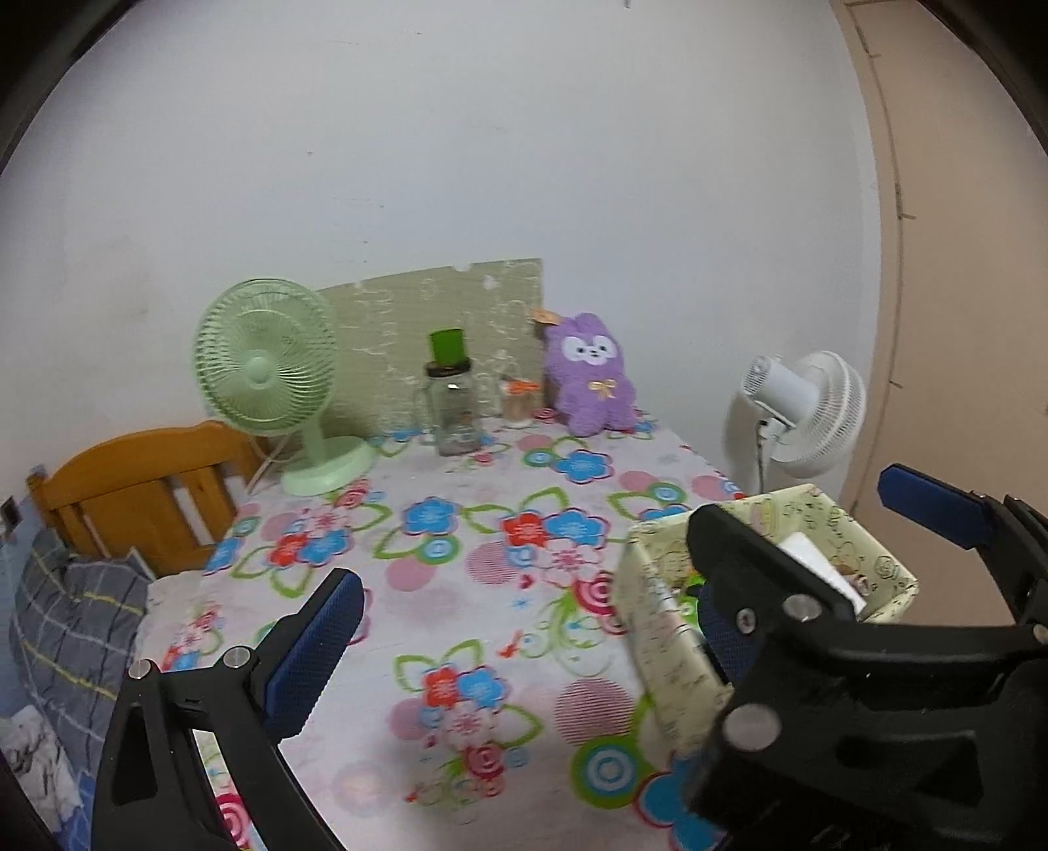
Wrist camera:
1. Which sits in front relative to the camera, the green desk fan at (276,380) or the small jar at (521,403)?
the green desk fan
2. Which sits in front relative to the camera, the green lid at (448,347) or the white fan at (806,413)?
the green lid
3. What distance is the purple plush toy at (593,377) from the camera at, in centimetres? Roughly is fine.
63 centimetres
4. Tell me how wide the purple plush toy at (593,377) is. [centimetres] Roughly is fine.
13 centimetres
